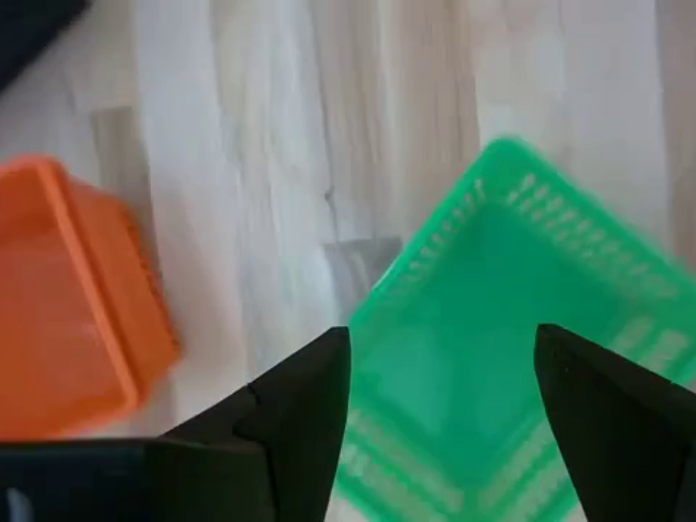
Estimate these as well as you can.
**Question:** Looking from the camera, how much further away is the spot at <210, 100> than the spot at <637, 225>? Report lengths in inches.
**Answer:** 1.6

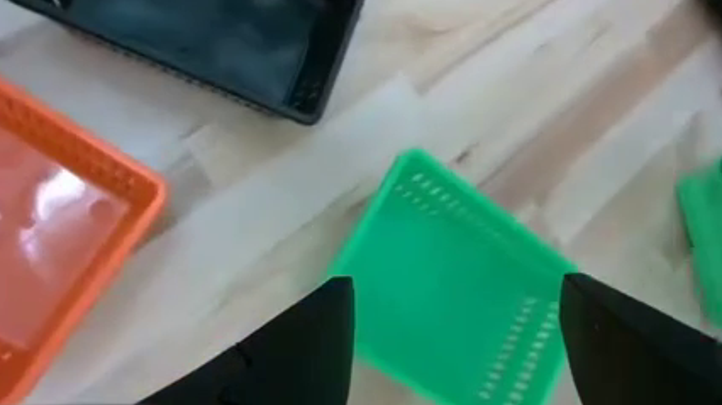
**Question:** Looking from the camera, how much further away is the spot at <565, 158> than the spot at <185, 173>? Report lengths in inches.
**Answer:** 3.5

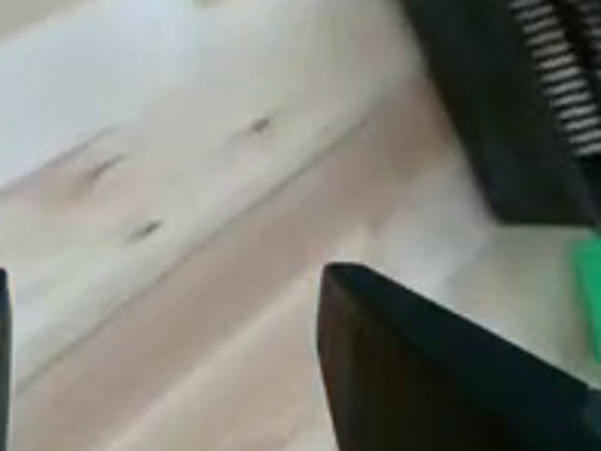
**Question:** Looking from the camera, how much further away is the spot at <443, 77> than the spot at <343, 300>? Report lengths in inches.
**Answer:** 15.0

